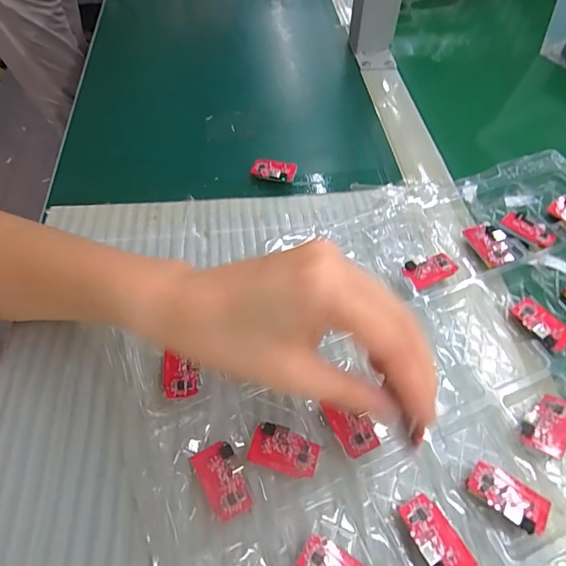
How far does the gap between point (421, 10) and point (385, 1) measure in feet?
0.747

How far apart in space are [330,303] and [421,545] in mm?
132

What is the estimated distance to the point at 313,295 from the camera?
0.165 m

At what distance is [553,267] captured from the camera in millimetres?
323

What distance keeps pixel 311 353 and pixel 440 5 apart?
2.187 feet

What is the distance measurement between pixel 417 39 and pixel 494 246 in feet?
1.386

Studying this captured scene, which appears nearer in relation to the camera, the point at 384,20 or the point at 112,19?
the point at 384,20

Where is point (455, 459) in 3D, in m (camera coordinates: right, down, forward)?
(0.093, 0.095, 0.246)

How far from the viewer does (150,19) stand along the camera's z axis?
62.2 cm

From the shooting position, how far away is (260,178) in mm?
362

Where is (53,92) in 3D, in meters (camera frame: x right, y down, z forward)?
(-0.533, -0.443, 0.971)

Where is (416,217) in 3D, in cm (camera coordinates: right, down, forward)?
(9.8, -4.9, 32.5)

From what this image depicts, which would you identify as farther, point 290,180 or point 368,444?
point 290,180

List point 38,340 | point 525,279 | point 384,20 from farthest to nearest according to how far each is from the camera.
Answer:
point 384,20 > point 525,279 > point 38,340

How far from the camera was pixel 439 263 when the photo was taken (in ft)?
0.989

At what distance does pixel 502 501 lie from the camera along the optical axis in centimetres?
22.6

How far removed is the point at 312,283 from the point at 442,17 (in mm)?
632

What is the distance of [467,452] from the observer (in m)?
0.248

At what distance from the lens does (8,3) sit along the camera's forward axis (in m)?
0.801

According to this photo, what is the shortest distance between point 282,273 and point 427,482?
0.146m

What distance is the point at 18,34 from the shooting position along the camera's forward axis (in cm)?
84.0

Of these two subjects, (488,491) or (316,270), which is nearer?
(316,270)

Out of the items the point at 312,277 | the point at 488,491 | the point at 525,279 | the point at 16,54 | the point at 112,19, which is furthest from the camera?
the point at 16,54
